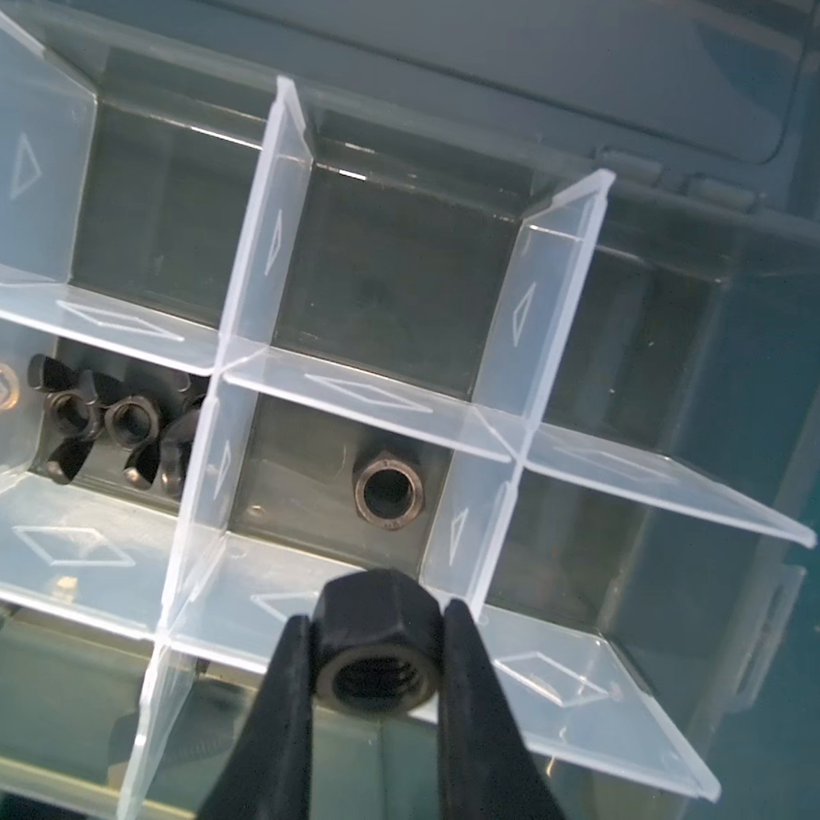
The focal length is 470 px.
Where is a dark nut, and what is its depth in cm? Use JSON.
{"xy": [376, 615], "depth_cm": 8.1}
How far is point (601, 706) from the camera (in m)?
0.134
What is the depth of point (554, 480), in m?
0.165
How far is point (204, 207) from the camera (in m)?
0.156
